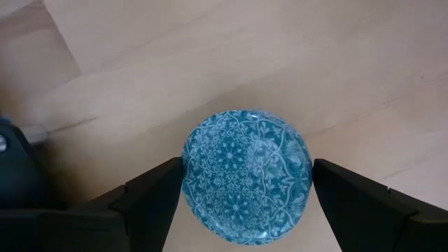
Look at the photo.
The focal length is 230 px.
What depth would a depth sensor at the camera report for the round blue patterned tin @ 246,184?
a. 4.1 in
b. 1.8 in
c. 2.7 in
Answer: a
